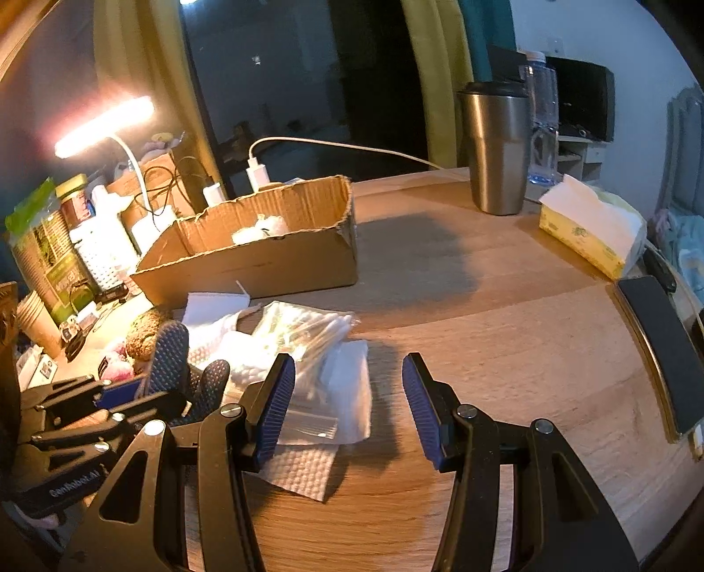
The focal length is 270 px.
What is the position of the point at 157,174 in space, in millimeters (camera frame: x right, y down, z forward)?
(-352, -208, 376)

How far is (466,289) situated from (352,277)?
10.1 centimetres

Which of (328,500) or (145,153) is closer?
(328,500)

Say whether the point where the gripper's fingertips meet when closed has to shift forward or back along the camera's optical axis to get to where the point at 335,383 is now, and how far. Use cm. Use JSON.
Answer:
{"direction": "forward", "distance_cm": 3.1}

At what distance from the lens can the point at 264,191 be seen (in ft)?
1.016

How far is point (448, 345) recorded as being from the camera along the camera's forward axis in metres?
0.181

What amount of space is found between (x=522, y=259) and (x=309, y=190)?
9.77 inches

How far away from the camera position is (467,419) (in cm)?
7.0

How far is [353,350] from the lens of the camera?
0.595 ft

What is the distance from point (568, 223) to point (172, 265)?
0.398 meters

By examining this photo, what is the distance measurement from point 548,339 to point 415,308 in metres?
0.111

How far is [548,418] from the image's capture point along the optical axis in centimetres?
11.8

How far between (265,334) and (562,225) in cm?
30.2

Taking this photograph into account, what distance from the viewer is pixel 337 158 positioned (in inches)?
32.04

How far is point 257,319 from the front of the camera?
241 millimetres

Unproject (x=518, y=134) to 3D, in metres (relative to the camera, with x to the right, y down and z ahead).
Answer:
(0.185, -0.167, 0.218)

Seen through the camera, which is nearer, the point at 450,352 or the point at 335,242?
the point at 450,352

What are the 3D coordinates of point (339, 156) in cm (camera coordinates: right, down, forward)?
(-2.8, -42.8, 81.2)

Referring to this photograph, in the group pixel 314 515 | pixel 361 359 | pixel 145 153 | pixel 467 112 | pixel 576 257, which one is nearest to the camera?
pixel 314 515

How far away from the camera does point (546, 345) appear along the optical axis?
0.510 ft

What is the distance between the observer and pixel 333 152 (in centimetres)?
80.0

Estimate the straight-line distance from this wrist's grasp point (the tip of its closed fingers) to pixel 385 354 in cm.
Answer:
6.3

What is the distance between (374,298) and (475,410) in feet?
0.534

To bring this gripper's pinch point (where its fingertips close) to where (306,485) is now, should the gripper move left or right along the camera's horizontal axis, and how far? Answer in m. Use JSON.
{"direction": "left", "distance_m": 0.025}

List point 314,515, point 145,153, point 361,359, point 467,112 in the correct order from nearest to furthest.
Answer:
point 314,515, point 361,359, point 467,112, point 145,153

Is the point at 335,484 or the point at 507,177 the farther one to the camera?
the point at 507,177

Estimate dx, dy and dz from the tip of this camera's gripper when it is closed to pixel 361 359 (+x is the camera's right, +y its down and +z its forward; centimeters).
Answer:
(0.7, 1.1, 4.6)
